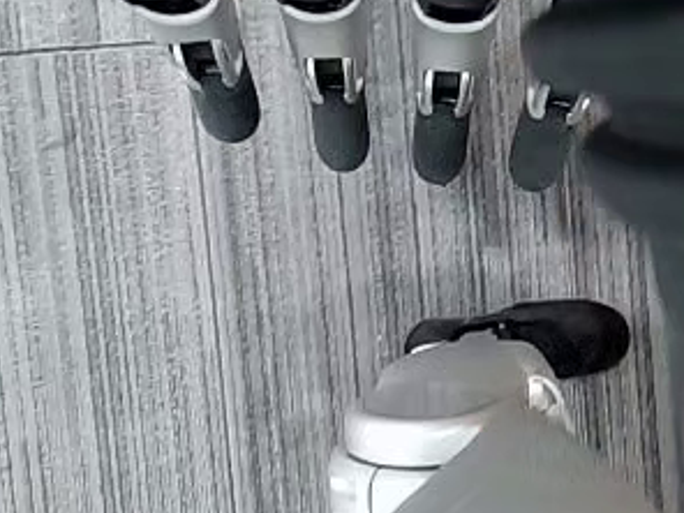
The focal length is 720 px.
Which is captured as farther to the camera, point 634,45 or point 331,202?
point 331,202

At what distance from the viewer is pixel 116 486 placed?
628 millimetres

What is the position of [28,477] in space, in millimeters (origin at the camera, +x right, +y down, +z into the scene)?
(-269, 192, 633)

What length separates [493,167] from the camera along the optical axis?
0.625 meters

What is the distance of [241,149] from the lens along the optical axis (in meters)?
0.639

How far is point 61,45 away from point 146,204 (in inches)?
5.84

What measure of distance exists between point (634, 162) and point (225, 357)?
0.585 meters

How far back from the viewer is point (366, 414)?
322 millimetres

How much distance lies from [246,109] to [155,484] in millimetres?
514

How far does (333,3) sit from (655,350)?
54.3cm

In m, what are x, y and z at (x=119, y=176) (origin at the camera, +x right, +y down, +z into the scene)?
(-0.187, -0.065, 0.644)

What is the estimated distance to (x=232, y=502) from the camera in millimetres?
620

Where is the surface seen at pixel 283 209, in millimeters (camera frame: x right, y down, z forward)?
(-49, -39, 634)

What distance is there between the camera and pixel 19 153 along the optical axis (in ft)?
2.134

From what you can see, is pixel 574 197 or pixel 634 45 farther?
pixel 574 197

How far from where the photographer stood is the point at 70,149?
648 millimetres

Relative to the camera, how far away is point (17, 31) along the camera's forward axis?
25.83 inches

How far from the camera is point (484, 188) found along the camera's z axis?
0.624 m

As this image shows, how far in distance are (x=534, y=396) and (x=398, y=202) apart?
1.074 feet

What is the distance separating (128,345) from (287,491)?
0.610 feet

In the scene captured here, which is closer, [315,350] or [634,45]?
[634,45]
